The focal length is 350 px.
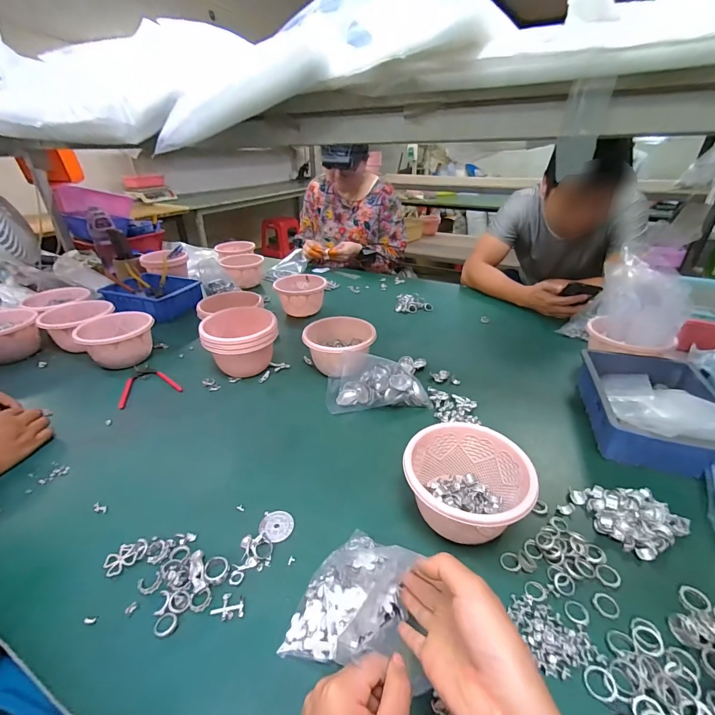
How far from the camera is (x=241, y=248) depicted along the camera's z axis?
1357 mm

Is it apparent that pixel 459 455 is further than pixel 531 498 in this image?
Yes

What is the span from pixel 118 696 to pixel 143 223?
5.223ft

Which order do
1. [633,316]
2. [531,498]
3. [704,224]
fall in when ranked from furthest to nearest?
[704,224]
[633,316]
[531,498]

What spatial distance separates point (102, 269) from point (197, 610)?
1.280 meters

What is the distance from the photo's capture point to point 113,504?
0.487 m

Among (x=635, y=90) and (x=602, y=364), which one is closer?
(x=635, y=90)

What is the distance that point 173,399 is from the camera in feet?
2.226

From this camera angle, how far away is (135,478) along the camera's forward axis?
20.44 inches

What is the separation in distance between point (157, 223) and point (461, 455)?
156.8 cm

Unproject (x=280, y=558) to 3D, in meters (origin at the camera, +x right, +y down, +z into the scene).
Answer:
(-0.092, 0.238, 0.418)

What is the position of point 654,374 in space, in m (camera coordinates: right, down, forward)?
(0.559, 0.032, 0.665)

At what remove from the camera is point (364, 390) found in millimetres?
673

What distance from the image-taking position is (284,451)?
569 millimetres

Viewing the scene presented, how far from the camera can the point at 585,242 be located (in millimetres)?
1082

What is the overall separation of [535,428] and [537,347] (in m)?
0.288

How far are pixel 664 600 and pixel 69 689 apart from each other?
0.586 m

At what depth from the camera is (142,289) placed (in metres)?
1.085

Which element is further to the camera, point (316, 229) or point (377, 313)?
point (316, 229)

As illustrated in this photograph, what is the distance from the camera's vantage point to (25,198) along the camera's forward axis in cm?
134.4

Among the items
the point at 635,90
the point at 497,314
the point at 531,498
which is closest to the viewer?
the point at 635,90

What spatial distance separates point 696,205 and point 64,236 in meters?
2.419

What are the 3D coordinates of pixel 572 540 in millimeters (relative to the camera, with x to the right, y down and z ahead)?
(254, 217, 418)
